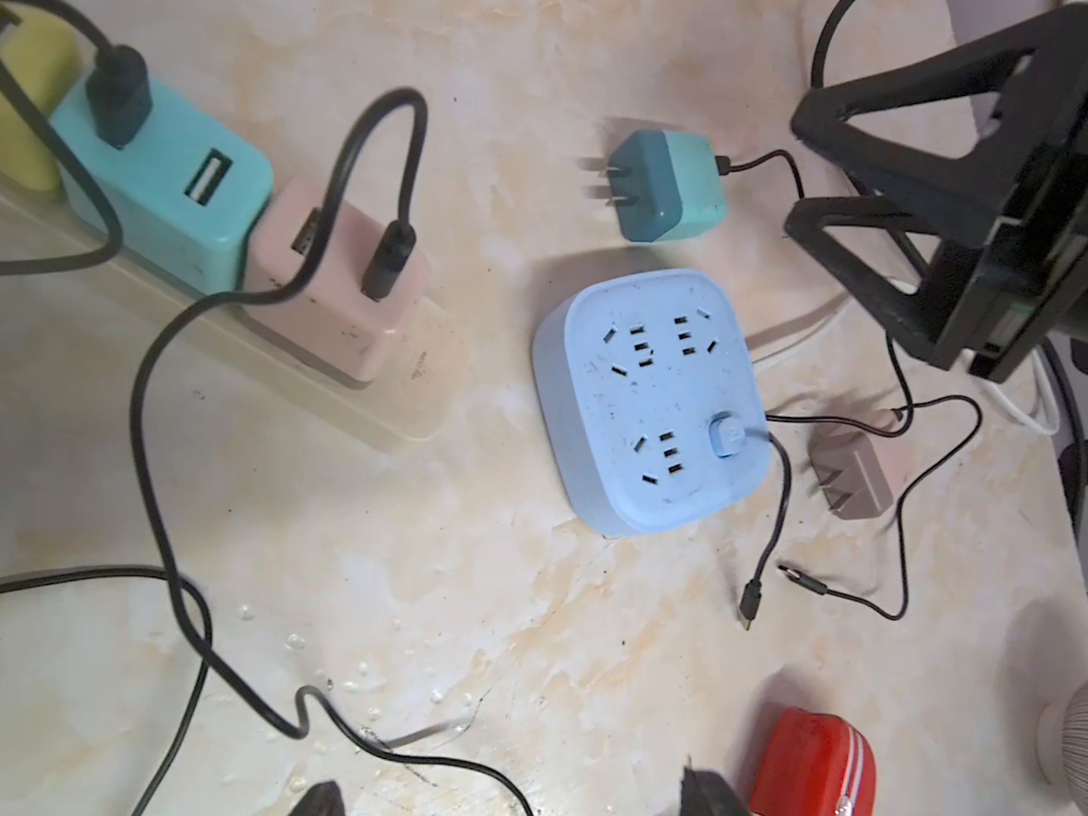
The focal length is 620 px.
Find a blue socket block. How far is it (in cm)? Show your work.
Pixel: (653, 398)
Opposite edges: (615, 279), (685, 524)
Apparent size = √((685 - 615)² + (524 - 279)²) = 255 px
Physical size ≈ 9.7 cm
Distance = focal length × physical size / apparent size = 620 × 9.7 / 255 = 23.6 cm
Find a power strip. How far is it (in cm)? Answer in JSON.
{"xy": [368, 408], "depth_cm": 19.9}
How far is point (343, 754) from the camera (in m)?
0.21
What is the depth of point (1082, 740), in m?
0.36
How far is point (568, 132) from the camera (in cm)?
29.0
